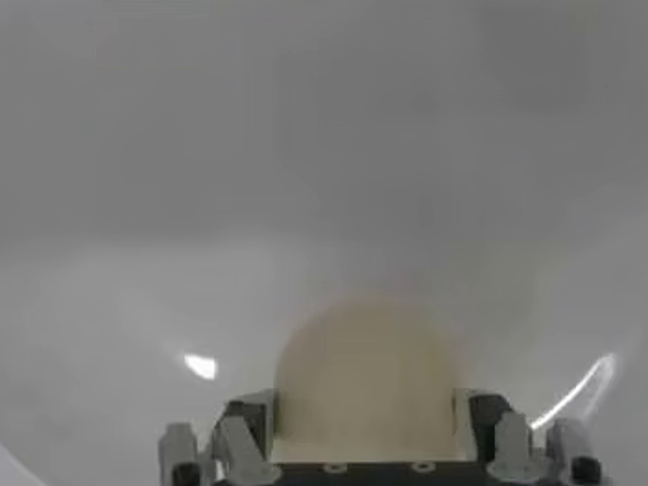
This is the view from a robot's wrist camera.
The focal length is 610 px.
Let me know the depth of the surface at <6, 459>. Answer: about 261 millimetres
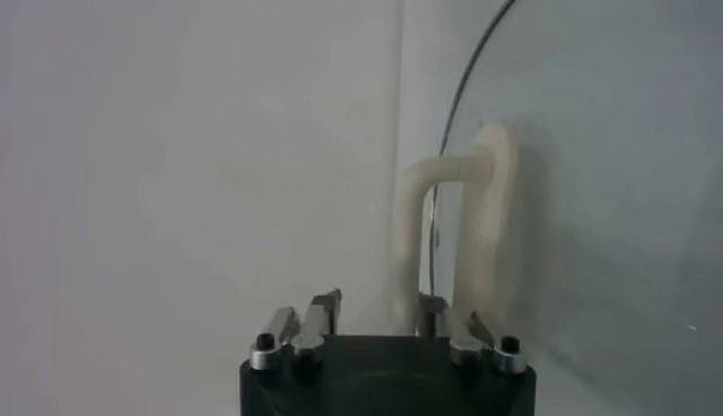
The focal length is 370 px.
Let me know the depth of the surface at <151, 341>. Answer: about 533 millimetres
